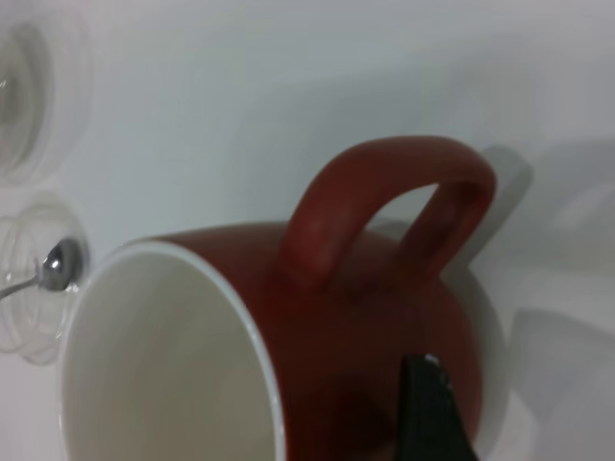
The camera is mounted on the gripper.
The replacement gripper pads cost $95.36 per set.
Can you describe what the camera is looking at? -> A large mug with a curved handle fills much of the view, lying or tilted on a pale, plain surface. To its left are some clear, see-through containers, one with a small metal spoon by it. A dark shape, perhaps part of the gripper, shows at the bottom edge.
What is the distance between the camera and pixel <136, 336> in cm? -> approx. 16.1cm
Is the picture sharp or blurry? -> It's rather blurry.
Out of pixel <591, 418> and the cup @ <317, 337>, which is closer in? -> the cup @ <317, 337>
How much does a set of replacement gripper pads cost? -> A set of replacement gripper pads costs $95.36.
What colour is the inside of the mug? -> White or off-white.
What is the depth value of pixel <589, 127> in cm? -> approx. 14.3cm
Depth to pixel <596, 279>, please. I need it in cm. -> approx. 14.1cm
